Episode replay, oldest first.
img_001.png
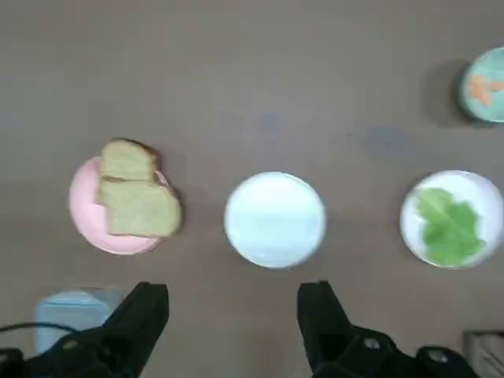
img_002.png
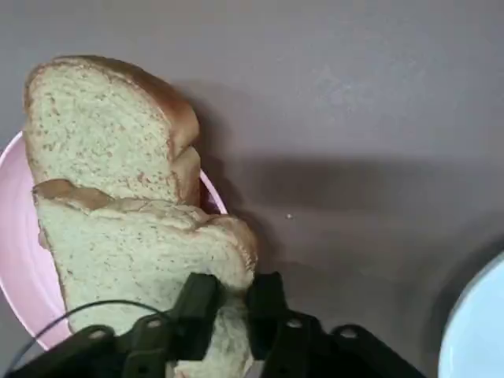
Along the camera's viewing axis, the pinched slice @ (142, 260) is 0.16 m out.
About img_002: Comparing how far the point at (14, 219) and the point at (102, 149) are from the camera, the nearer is the point at (102, 149).
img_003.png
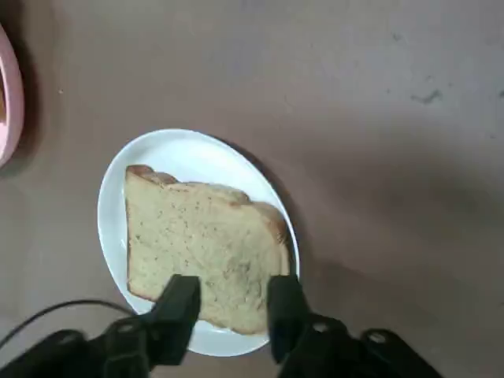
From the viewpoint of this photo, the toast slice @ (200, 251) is 0.23 m away.
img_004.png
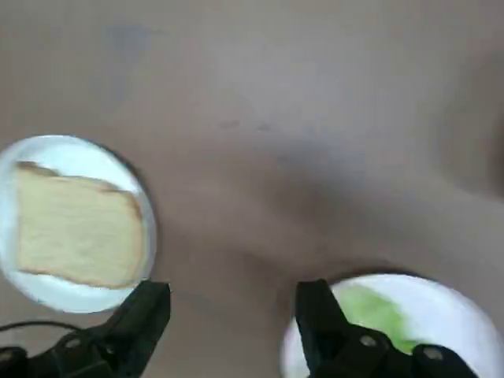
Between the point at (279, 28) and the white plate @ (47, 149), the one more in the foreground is the point at (279, 28).
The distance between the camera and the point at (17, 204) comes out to 0.30 m.
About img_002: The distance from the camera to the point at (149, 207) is 0.15 m.
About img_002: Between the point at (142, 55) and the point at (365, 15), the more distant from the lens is the point at (142, 55).
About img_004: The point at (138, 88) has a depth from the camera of 0.28 m.
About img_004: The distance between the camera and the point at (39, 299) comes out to 0.32 m.
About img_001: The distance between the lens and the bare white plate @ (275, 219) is 0.58 m.
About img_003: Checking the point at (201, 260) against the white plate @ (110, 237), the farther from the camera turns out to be the white plate @ (110, 237).
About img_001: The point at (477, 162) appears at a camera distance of 0.57 m.
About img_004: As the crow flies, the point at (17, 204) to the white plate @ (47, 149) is 0.06 m.
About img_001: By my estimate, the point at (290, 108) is 0.58 m from the camera.
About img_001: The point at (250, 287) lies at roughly 0.62 m from the camera.
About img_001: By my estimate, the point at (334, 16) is 0.55 m from the camera.
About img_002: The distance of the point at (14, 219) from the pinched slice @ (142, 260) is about 0.14 m.
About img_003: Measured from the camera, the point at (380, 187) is 0.18 m away.
